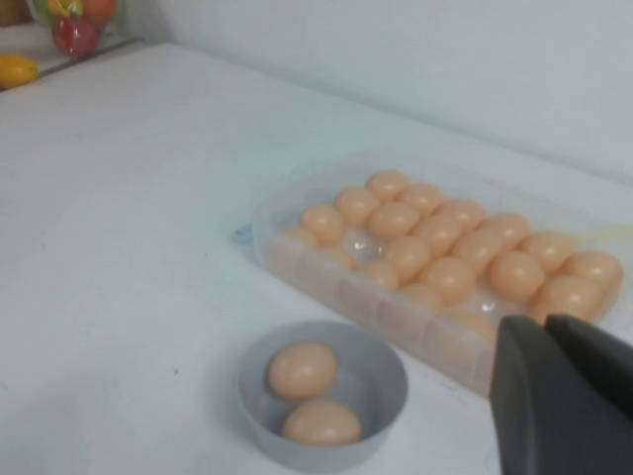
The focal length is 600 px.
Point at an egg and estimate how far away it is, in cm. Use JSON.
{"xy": [302, 371], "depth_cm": 43.6}
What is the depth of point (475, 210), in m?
0.603
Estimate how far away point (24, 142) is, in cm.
83.8
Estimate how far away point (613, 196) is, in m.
0.699
